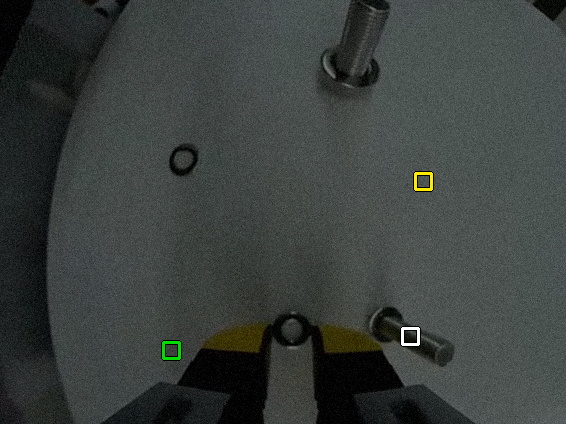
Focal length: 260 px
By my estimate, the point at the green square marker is 0.120 m from the camera.
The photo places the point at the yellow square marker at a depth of 0.138 m.
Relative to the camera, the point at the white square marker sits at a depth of 0.086 m.
